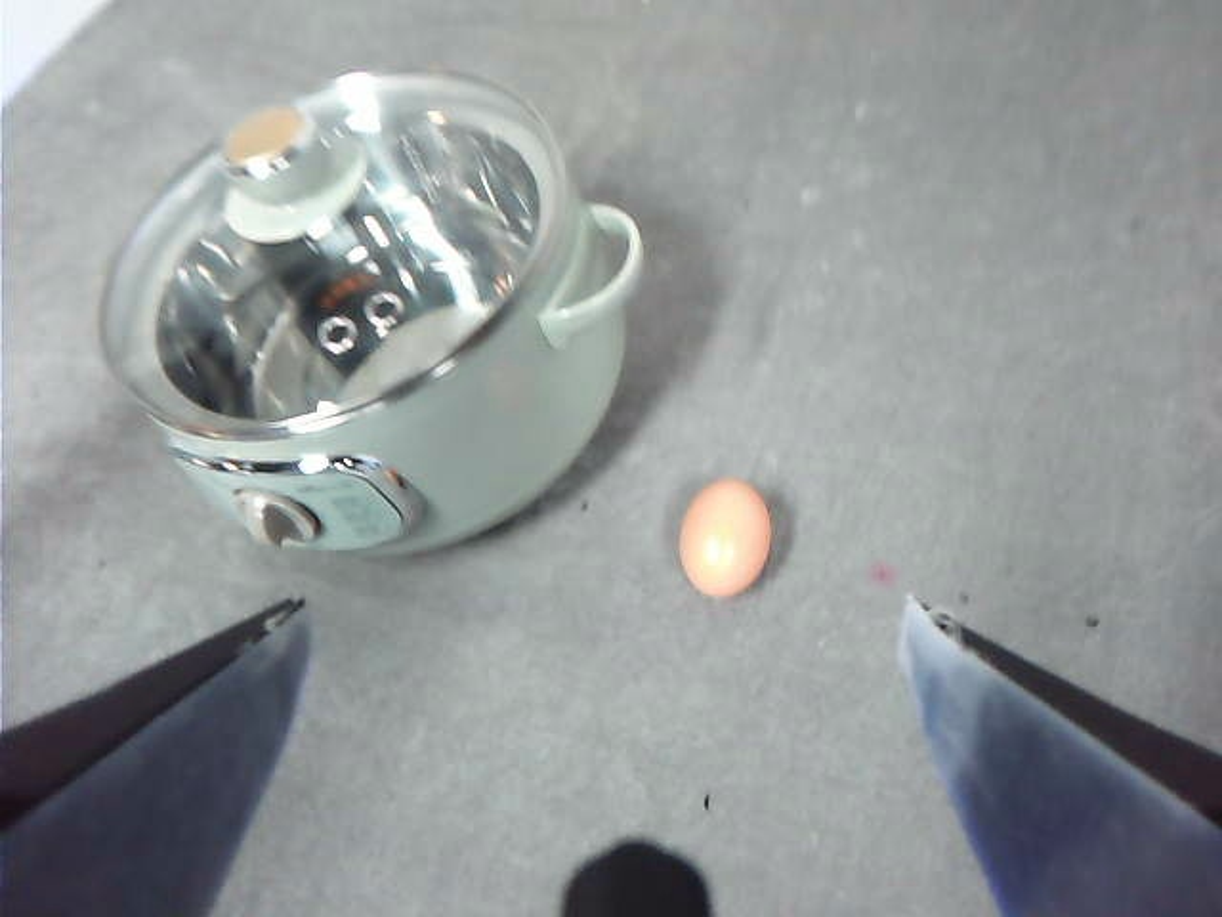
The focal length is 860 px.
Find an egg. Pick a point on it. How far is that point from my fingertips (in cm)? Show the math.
Where the fingertips would meet: pixel (625, 621), depth ≈ 13.4 cm
Egg: pixel (728, 524), depth ≈ 40.2 cm
Forward = object depth - fingertip depth = 40.2 - 13.4 = 26.8 cm
Right of the fingertips ≈ 4.8 cm
Down from the fingertips ≈ 0.6 cm
Straight-line distance = √(forward² + right² + down²) = √(26.8² + 4.8² + 0.6²) = 27.2 cm
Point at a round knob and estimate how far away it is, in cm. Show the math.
Position in the image: (277, 520)
Opposite edges: (243, 518), (316, 518)
Size in pixels = 316 - 243 = 73 px
Physical size ≈ 3.3 cm
Distance from the camera = focal length × physical size / size in pixels = 860 × 3.3 / 73 = 38.9 cm
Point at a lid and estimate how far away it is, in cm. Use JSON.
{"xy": [319, 262], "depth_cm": 49.0}
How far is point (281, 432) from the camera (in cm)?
36.5
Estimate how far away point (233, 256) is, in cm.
46.9
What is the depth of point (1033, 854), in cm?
10.1
